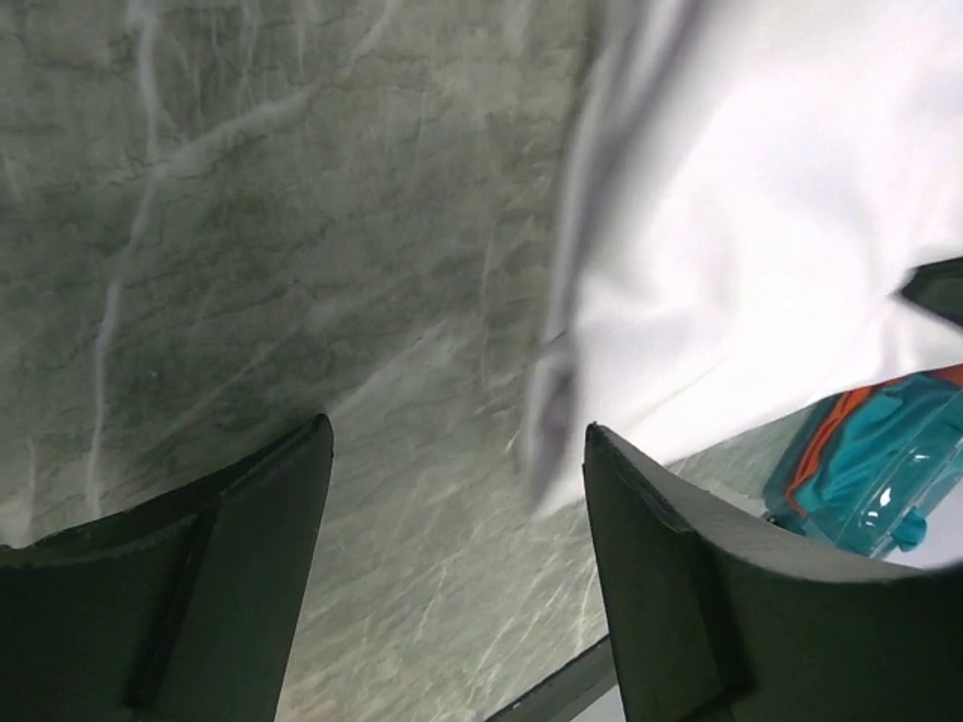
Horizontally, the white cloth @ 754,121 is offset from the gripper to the right.
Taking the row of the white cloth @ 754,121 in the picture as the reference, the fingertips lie below it.
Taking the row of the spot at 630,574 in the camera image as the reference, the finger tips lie above it.
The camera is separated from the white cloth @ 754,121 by 16.2 cm.
